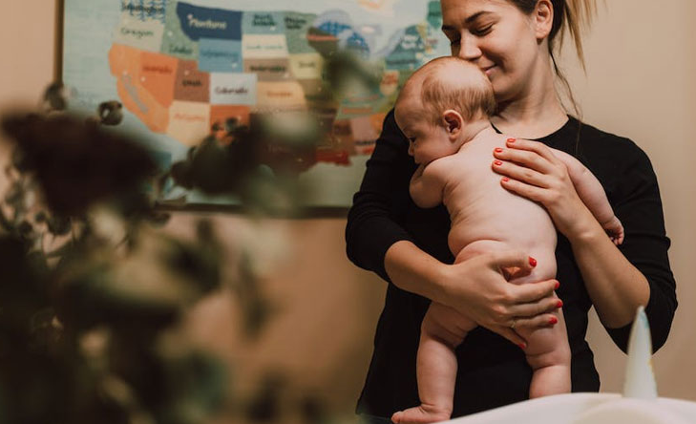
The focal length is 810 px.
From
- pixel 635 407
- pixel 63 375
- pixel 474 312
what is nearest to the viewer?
pixel 63 375

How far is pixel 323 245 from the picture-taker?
193 centimetres

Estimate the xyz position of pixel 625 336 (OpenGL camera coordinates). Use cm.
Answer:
(53, -24, -153)

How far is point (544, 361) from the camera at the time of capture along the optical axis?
1397 millimetres

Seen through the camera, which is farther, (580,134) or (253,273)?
(580,134)

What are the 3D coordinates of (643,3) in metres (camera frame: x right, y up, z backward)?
(0.78, 0.55, -2.15)

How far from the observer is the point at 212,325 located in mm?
1746

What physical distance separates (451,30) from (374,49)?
0.41 metres

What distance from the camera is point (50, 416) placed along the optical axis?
271 millimetres

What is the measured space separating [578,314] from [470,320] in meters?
0.25

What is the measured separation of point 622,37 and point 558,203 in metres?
0.93

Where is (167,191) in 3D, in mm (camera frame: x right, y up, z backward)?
(-86, 10, -382)

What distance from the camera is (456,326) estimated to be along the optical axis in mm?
1396

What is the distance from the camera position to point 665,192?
7.02 feet

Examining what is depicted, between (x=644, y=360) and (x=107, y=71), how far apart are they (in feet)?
4.33

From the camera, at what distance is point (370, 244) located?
146cm

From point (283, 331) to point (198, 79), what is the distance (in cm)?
62

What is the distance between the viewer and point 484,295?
130cm

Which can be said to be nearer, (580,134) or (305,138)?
(305,138)

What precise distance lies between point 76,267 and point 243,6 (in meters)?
1.67

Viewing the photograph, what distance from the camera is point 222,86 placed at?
1.87 m

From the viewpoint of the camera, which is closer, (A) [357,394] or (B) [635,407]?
(B) [635,407]

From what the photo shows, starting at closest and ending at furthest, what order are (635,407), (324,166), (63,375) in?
(63,375) → (635,407) → (324,166)
